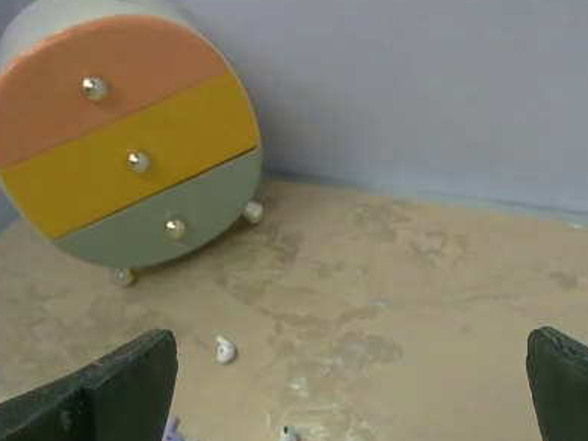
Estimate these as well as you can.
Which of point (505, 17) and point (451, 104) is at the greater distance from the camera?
Point (451, 104)
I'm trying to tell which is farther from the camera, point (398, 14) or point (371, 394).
Point (398, 14)
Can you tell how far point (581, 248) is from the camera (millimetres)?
498 mm
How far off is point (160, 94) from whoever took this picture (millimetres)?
547 mm
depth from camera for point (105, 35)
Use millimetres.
513 mm
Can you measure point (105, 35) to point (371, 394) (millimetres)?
361 mm
